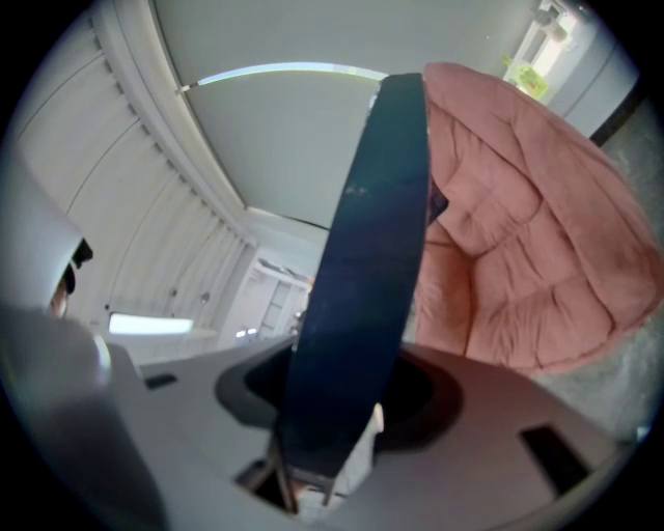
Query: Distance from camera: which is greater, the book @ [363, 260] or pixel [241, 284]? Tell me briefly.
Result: Between the book @ [363, 260] and pixel [241, 284], the object deeper in the scene is pixel [241, 284].
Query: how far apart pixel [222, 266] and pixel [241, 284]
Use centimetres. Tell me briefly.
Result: Going straight from pixel [222, 266] to pixel [241, 284] covers 53.2 centimetres.
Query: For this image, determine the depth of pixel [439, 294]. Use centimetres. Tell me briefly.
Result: Relative to the camera, pixel [439, 294] sits at a depth of 43.8 centimetres.
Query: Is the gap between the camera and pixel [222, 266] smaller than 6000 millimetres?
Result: Yep.
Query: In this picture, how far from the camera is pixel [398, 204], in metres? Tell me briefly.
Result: The distance between the lens and pixel [398, 204] is 0.077 metres.
